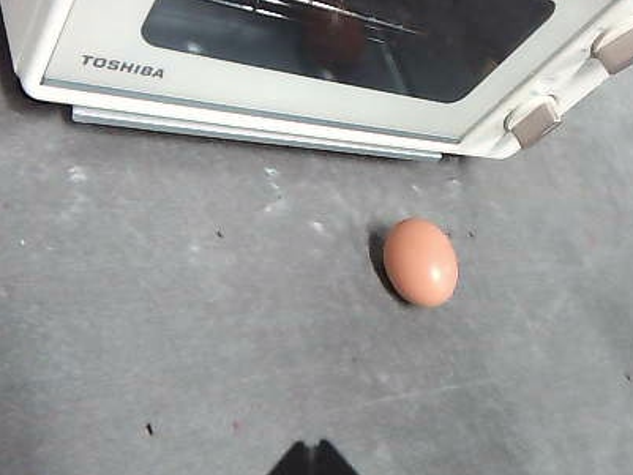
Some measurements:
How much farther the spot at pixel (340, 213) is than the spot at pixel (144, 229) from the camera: 92 mm.
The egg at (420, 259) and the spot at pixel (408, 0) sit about 150 mm from each other.
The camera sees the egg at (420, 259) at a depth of 439 mm.
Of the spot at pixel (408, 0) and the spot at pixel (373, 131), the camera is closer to the spot at pixel (408, 0).
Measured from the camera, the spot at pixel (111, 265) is 350 mm away.
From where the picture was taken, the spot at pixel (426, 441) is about 401 mm away.
